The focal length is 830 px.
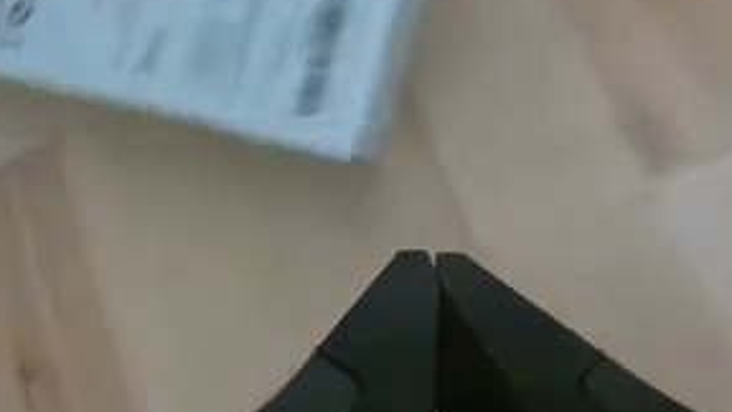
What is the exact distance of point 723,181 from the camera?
18.9 cm

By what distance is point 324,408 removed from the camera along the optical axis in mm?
66

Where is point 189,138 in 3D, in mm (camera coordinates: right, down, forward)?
(-47, -18, 219)

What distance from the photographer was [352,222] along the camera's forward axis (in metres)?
0.205

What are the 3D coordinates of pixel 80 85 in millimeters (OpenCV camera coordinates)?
(-68, -29, 193)

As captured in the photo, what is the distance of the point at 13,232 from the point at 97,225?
25 mm

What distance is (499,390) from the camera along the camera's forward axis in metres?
0.074

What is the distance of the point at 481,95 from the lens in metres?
0.205

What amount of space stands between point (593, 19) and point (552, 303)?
0.071 m

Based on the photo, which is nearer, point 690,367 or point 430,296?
point 430,296

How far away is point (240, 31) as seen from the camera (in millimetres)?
180

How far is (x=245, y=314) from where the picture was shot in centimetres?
20.7

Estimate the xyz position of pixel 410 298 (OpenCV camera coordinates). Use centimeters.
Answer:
(0.5, 1.0, 8.9)

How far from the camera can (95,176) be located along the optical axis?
222 millimetres

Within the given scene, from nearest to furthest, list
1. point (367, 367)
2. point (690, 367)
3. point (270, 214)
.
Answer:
point (367, 367) < point (690, 367) < point (270, 214)

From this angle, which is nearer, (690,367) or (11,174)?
(690,367)

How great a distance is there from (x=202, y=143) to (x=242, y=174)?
0.57 inches

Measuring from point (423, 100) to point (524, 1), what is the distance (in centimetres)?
3.6

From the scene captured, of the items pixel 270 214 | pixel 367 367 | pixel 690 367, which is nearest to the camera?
pixel 367 367

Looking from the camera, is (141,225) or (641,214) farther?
(141,225)

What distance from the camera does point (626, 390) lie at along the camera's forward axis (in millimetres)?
70
